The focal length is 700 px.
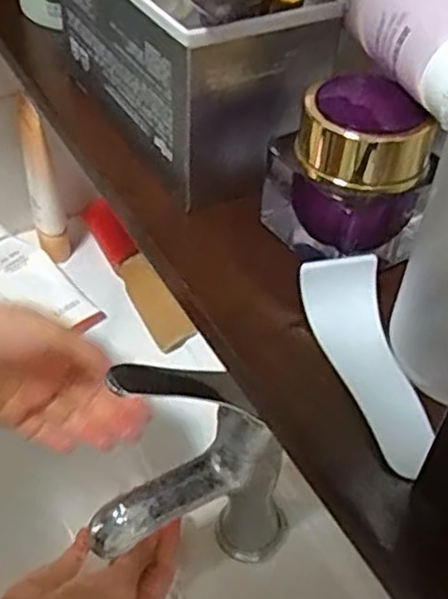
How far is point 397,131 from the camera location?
0.853ft

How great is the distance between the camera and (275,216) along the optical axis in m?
0.32

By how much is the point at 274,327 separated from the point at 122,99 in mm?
148

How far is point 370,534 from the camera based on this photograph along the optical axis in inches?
8.62

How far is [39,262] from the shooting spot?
690 millimetres

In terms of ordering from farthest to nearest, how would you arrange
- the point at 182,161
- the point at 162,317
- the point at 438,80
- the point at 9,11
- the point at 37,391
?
1. the point at 162,317
2. the point at 9,11
3. the point at 37,391
4. the point at 182,161
5. the point at 438,80

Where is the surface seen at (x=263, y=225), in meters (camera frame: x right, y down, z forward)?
(0.018, -0.034, 0.321)

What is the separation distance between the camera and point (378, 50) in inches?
10.77

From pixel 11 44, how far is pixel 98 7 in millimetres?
189

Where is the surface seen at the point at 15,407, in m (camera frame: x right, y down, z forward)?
(-0.132, 0.068, 0.440)

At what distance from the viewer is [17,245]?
26.98 inches

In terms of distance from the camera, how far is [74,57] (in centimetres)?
39.0

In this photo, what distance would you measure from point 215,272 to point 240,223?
3.3cm

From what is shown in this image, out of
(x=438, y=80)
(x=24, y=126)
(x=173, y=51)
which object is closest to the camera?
(x=438, y=80)

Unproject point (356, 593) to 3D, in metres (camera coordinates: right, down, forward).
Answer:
(0.089, 0.198, 0.464)

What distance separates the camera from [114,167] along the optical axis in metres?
0.39

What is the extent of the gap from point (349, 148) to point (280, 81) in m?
0.07

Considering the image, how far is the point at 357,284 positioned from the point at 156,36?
0.13 m

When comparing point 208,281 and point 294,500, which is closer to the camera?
point 208,281

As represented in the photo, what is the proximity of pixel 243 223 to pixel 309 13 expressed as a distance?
9.2cm

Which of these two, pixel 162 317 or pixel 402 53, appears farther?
pixel 162 317

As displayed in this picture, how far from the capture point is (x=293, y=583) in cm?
48.2

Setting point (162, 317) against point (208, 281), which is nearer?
point (208, 281)
